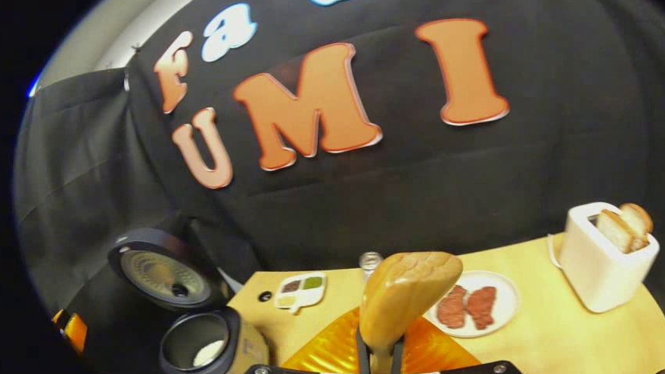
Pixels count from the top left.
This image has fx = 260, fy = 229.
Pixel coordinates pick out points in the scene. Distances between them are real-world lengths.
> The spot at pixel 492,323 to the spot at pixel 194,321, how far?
62.8 centimeters
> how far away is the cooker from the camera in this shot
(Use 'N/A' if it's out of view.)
41.8 centimeters
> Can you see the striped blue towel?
No
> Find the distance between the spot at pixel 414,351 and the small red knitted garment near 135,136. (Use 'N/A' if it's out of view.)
N/A
